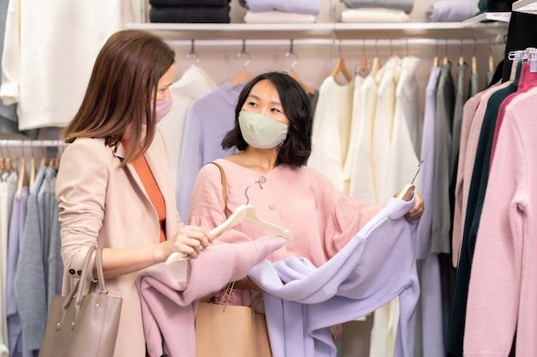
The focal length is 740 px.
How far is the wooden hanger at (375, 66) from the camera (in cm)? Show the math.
Edge pixels: (378, 57), (373, 76)
Real span ≈ 9.6 cm
Span in the image = √((378 - 373)² + (76 - 57)²) = 20 px
Depth = focal length × real span / span in the image = 740 × 9.6 / 20 = 355.2 cm
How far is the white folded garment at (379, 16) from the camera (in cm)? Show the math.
Edge pixels: (340, 15), (409, 15)
Real span ≈ 33.7 cm
Span in the image = 409 - 340 = 69 px
Depth = focal length × real span / span in the image = 740 × 33.7 / 69 = 361.4 cm
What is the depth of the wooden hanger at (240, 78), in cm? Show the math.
Edge pixels: (231, 86), (251, 71)
Real span ≈ 12.0 cm
Span in the image = √((251 - 231)² + (86 - 71)²) = 25 px
Depth = focal length × real span / span in the image = 740 × 12.0 / 25 = 355.2 cm
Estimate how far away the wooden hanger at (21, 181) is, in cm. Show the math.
Edge pixels: (24, 158), (18, 199)
Real span ≈ 20.1 cm
Span in the image = √((24 - 18)² + (199 - 158)²) = 41 px
Depth = focal length × real span / span in the image = 740 × 20.1 / 41 = 362.8 cm
